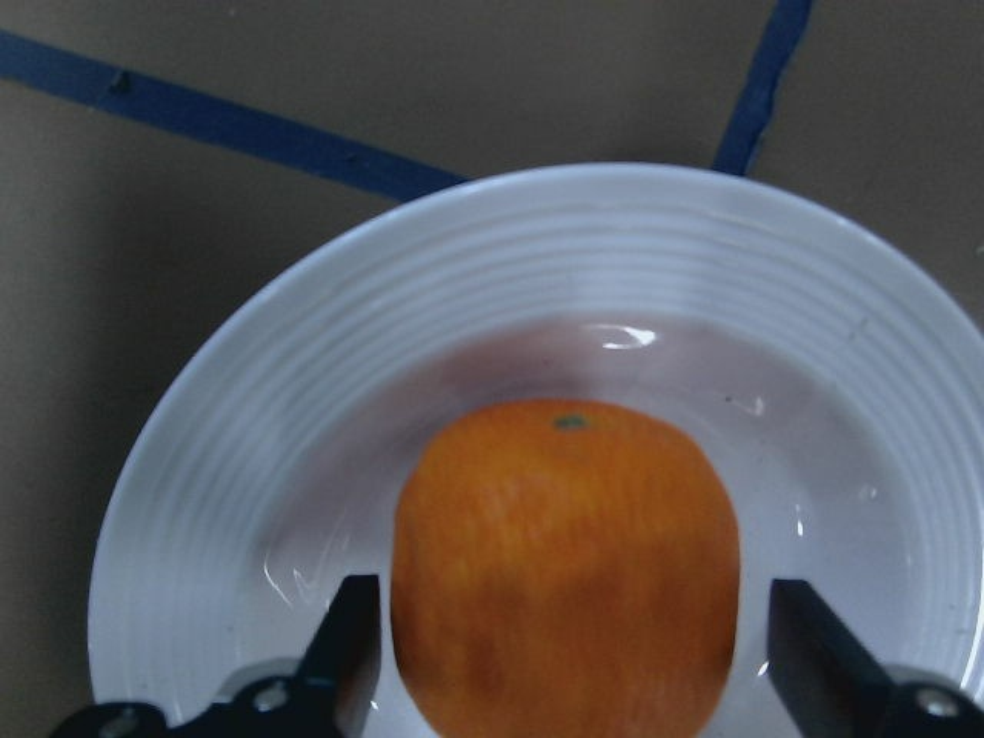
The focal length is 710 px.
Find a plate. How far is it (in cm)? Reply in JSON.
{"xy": [709, 300], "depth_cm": 15.3}
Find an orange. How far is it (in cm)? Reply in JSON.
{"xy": [565, 592], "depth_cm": 12.7}
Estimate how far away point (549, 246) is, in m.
0.145
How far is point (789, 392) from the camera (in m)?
0.165
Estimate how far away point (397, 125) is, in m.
0.167
